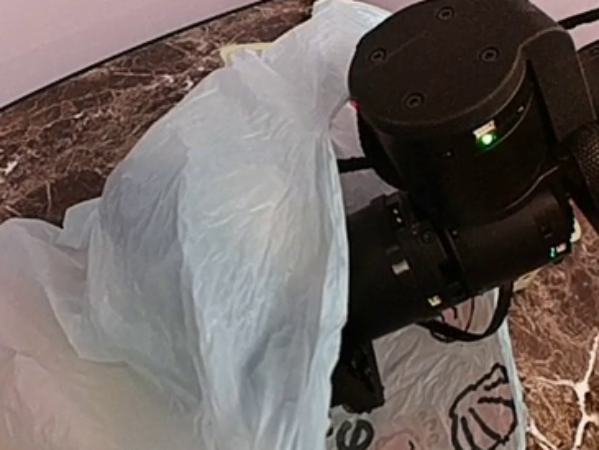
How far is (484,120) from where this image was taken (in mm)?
153

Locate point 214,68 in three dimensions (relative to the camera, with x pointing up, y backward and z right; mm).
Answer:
(183, -634, -96)

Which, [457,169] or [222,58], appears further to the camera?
[222,58]

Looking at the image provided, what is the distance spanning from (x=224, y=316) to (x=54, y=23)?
21.15 inches

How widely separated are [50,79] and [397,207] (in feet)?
1.688

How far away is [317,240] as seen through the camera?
0.154 m

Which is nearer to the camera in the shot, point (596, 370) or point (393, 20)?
point (393, 20)

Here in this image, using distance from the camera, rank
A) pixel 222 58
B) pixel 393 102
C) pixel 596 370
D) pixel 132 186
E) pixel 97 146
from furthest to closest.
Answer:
1. pixel 222 58
2. pixel 97 146
3. pixel 596 370
4. pixel 132 186
5. pixel 393 102

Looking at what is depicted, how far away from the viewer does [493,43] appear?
0.159 metres

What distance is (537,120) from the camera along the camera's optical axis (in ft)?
0.563

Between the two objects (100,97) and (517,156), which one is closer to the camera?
(517,156)

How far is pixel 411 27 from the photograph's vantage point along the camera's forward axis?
0.591ft

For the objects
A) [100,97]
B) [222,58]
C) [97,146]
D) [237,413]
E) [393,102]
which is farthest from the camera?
[222,58]

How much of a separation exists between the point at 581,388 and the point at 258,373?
375mm

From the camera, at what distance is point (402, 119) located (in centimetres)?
16.1

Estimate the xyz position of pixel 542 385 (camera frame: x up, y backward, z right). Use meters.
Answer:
(-0.120, -0.400, 0.192)

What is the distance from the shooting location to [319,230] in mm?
156

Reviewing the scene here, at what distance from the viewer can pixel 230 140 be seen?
18.9cm

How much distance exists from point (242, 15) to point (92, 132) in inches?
13.06

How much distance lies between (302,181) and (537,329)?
34.9cm

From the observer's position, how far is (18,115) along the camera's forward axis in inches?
20.53

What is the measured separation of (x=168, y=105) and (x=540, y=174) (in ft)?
1.475

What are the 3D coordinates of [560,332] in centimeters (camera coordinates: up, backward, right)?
(-8.6, -44.1, 22.5)
